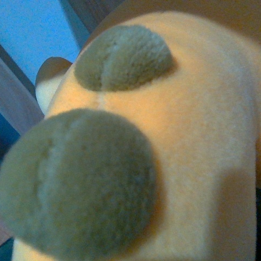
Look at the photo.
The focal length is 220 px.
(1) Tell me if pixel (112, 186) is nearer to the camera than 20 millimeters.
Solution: No
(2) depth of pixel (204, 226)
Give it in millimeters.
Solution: The camera is separated from pixel (204, 226) by 62 millimeters.
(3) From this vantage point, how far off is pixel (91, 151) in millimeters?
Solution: The scene depth at pixel (91, 151) is 62 millimeters.
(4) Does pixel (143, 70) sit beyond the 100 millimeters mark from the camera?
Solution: No
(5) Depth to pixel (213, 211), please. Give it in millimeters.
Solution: In camera coordinates, pixel (213, 211) has a depth of 63 millimeters.
